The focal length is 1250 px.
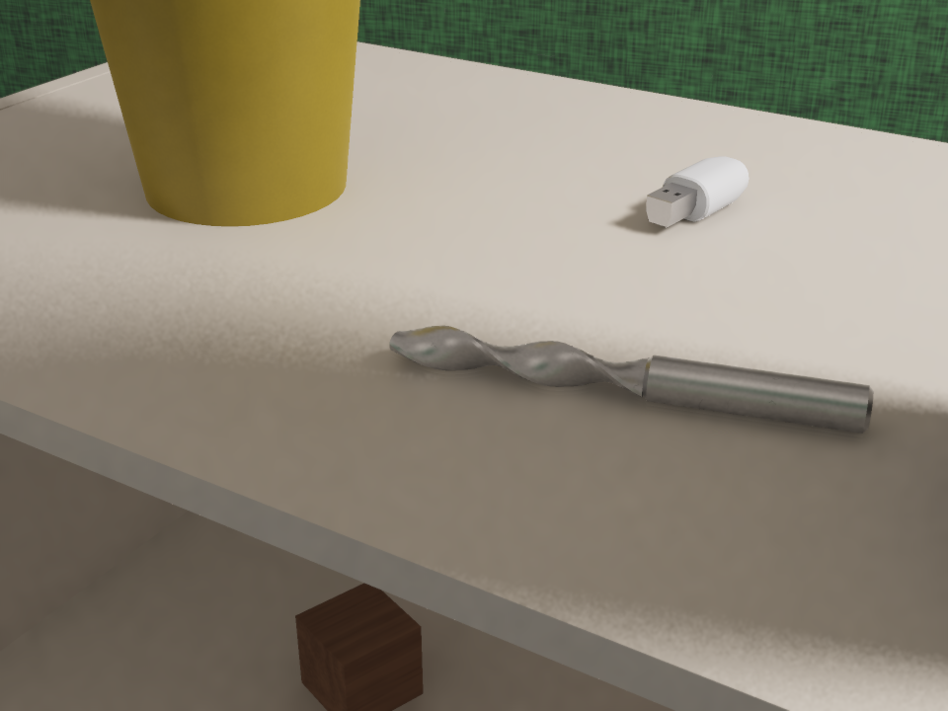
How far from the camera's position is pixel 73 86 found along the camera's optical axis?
0.439 metres

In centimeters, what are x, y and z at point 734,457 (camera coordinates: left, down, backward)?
(-4.9, 1.9, -23.6)

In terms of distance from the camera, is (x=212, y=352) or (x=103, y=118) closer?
(x=212, y=352)

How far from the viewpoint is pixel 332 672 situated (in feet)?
1.434

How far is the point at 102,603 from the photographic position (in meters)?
0.503

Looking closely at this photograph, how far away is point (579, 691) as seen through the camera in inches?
18.12

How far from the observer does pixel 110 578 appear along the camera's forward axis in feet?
1.697

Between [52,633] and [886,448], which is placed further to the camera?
[52,633]

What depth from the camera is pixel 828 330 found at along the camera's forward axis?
0.280 meters

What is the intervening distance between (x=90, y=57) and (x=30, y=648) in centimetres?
44.9

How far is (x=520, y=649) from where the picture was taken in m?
0.480

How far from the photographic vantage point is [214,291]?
29.8 cm

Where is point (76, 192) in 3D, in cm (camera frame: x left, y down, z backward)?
(11.2, -4.6, -35.3)

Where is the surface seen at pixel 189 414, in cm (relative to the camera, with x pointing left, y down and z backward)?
(5.7, 1.2, -25.0)

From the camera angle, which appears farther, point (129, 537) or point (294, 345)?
point (129, 537)

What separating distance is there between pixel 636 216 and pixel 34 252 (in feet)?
0.516

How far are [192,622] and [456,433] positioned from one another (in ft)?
0.940

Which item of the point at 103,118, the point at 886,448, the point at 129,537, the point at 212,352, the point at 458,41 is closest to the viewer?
the point at 886,448

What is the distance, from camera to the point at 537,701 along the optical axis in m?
0.456

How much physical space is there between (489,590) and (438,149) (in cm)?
20.6

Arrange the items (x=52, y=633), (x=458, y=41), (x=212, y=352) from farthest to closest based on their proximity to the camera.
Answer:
(x=458, y=41)
(x=52, y=633)
(x=212, y=352)

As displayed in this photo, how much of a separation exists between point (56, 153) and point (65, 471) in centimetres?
15.3

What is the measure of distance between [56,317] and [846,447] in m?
0.176
